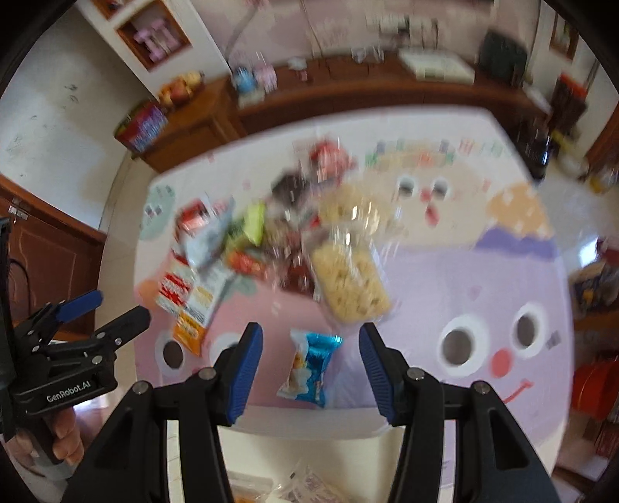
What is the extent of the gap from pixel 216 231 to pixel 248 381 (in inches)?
7.98

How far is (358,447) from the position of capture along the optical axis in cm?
19.4

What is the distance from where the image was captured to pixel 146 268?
324 millimetres

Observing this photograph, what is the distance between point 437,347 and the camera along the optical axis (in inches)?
8.19

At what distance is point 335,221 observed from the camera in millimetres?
244

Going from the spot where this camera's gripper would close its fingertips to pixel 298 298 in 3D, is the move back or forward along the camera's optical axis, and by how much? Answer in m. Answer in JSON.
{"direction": "forward", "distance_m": 0.126}

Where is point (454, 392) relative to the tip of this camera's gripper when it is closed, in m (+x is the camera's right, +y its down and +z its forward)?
(0.051, 0.009, -0.065)

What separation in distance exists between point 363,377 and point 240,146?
0.375 m

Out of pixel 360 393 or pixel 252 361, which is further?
pixel 360 393

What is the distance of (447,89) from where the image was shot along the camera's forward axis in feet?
2.224

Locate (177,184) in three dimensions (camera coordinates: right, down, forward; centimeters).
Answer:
(-23.7, -14.7, 35.7)

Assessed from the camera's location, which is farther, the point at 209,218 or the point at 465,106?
the point at 465,106

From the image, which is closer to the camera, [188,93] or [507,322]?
[507,322]

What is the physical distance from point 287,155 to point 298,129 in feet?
0.184

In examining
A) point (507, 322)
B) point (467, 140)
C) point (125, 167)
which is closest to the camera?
point (507, 322)

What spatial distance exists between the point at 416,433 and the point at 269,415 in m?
0.196

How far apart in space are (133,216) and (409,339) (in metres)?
1.882

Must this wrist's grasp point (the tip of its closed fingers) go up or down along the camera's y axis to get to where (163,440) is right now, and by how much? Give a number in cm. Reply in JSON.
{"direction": "down", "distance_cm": 2.0}

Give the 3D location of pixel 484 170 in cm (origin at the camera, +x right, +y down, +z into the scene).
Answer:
(24.2, -13.4, 24.2)

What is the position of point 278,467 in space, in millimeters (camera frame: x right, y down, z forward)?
(-38, 237, 202)

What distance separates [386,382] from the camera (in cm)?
7.4

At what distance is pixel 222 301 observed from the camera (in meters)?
0.275

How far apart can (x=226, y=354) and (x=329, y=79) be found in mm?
1103

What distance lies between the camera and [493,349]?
19.0cm

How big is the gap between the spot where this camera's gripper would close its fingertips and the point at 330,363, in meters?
0.120

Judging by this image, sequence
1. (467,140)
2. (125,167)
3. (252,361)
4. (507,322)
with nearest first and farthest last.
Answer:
(252,361) → (507,322) → (467,140) → (125,167)

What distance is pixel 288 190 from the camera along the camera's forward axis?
0.901ft
